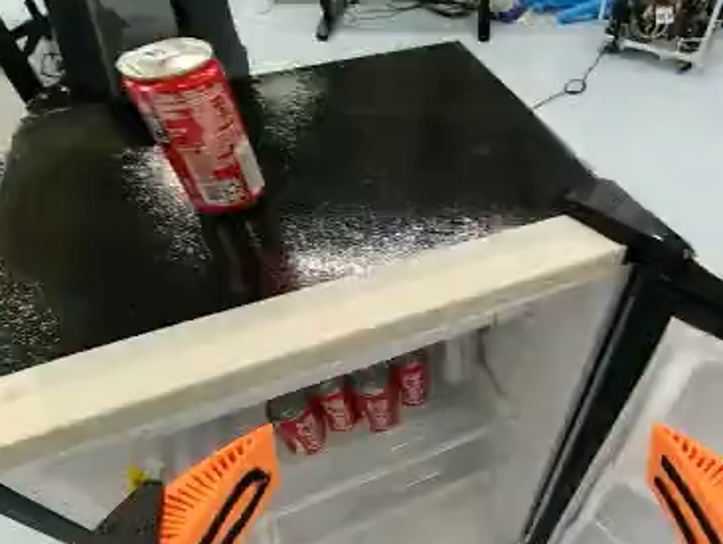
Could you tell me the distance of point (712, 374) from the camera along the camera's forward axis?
0.942 feet

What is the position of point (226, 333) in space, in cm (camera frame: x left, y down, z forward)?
(8.1, 3.9, 30.9)

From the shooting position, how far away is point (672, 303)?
0.30 metres

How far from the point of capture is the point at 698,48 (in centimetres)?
216.4

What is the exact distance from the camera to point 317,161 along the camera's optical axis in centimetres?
44.1

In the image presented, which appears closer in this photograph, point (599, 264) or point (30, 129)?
point (599, 264)

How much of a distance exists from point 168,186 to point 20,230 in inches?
4.21

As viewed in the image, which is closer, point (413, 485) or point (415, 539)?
point (413, 485)

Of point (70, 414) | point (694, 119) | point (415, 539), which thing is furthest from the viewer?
point (694, 119)

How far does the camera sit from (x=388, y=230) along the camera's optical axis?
1.193ft

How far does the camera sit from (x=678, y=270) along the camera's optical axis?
295 mm

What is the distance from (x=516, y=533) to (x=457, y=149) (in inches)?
29.50

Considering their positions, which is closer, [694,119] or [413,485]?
[413,485]

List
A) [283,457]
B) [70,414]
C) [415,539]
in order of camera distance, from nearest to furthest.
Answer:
[70,414]
[283,457]
[415,539]

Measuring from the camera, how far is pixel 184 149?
0.35 m

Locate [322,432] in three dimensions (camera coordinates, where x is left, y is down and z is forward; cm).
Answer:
(5.1, 21.6, 63.9)

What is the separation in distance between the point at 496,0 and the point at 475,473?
9.490 feet

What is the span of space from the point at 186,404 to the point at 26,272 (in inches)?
6.72

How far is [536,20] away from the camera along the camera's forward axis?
2862 millimetres

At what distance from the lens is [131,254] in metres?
0.38

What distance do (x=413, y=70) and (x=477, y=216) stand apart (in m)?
0.26

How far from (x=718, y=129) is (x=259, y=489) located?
7.882 feet

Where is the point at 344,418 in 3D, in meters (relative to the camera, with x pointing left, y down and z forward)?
(0.022, 0.196, 0.632)
